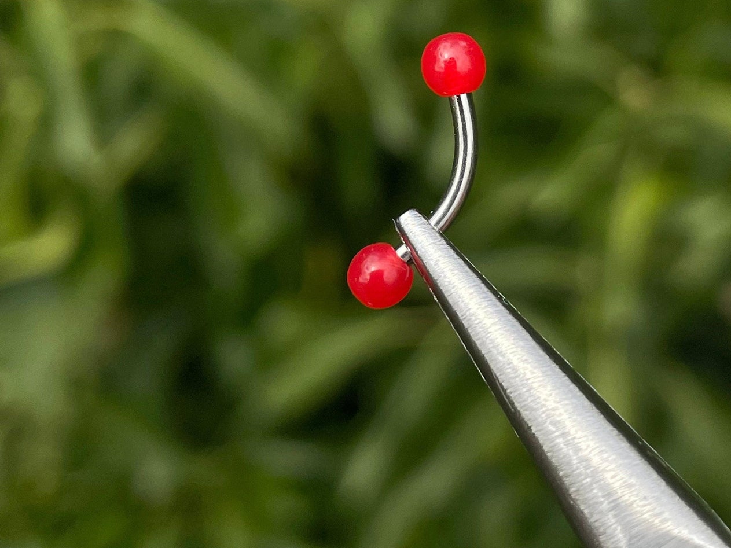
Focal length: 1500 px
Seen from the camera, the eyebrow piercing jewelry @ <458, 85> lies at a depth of 0.071 m.
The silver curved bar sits 0.072 m from the camera.
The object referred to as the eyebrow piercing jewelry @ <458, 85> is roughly 0.013 m long.
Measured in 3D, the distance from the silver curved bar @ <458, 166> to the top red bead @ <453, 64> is 0.005 m.
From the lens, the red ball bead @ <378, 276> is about 0.069 m away.
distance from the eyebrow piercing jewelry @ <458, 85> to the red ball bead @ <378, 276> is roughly 0.010 m
